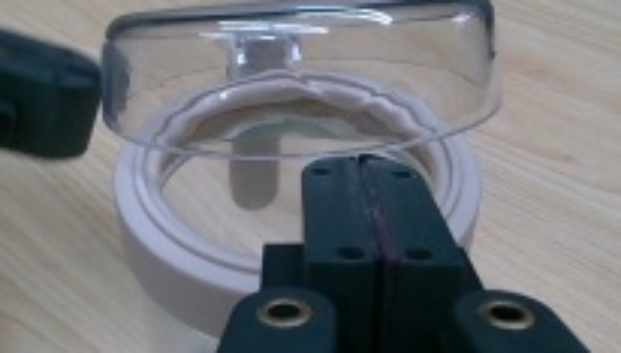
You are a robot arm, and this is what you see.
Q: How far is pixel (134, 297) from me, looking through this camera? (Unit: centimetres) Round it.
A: 23
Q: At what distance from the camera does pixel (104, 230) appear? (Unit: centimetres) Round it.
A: 25
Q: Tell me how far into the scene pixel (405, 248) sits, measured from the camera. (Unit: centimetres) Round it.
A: 8
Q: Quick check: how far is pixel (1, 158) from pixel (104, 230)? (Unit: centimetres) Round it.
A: 7
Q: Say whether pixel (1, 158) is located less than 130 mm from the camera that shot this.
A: no
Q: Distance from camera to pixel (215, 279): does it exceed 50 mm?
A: yes
